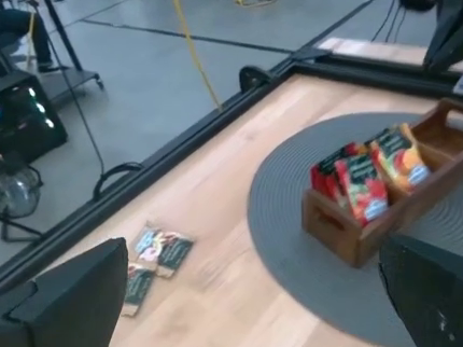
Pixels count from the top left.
How far is the tray seen at (360,239) displaced sideways from the gripper fingers? (Unit: centimetres)
Answer:
right by 12.3
How far in front of the tool tip does the tray seen at (360,239) sit along the approach axis, ignoring sideways offset? (Unit: centimetres) Digits only.
Answer:
19.3
